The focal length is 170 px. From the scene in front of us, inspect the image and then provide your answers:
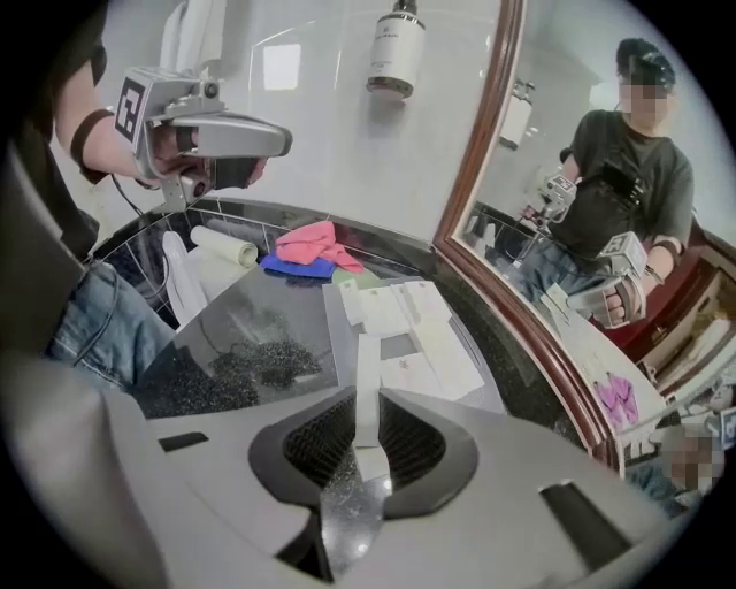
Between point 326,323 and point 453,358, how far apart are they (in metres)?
0.19

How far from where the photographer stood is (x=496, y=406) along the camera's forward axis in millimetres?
171

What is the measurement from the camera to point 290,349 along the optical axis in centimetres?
23.5

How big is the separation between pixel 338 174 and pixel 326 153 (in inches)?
1.89

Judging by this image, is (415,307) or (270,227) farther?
(270,227)

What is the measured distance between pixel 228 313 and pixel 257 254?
0.36m

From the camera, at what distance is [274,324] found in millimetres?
258

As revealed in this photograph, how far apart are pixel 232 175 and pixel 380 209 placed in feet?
0.80

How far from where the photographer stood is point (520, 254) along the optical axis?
17.6 centimetres

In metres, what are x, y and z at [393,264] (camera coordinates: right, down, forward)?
(0.053, -0.073, 0.377)

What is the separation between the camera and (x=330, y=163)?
0.922 feet

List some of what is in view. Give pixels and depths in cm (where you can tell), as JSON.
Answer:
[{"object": "tray", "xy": [337, 344], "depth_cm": 19.8}, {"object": "packets", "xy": [421, 327], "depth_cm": 22.9}, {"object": "narrow white packet", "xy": [367, 374]}]

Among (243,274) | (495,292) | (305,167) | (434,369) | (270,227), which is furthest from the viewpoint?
(243,274)

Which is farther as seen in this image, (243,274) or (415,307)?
(243,274)

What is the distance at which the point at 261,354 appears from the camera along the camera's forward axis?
22.0cm

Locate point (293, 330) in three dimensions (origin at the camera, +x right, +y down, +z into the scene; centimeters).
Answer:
(-11.9, 5.3, 25.6)

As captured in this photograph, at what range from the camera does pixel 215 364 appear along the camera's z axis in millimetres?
193

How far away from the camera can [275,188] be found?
35.9 centimetres
